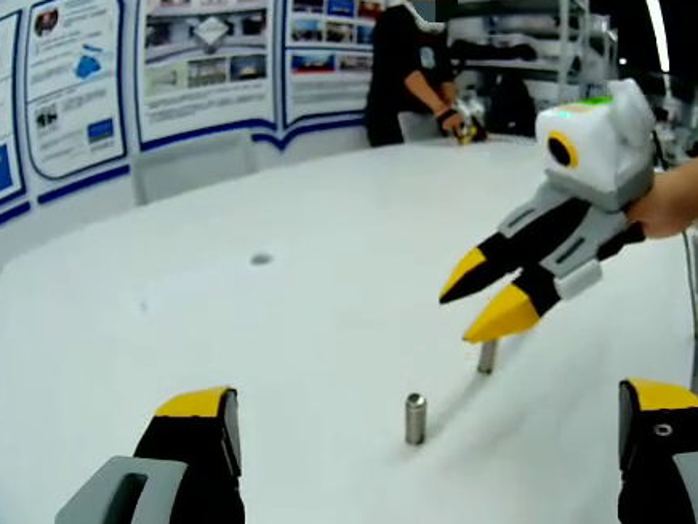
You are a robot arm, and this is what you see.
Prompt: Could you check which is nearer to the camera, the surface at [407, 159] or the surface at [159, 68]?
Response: The surface at [407, 159].

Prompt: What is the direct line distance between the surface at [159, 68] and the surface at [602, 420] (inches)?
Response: 90.2 in.

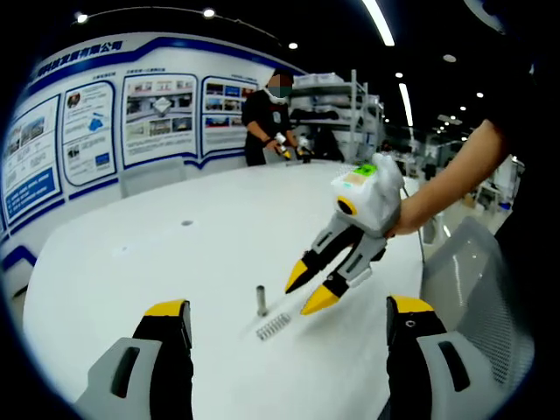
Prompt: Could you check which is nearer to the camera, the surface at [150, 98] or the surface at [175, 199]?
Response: The surface at [175, 199].

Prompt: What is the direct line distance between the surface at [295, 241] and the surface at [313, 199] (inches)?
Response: 12.3 in.

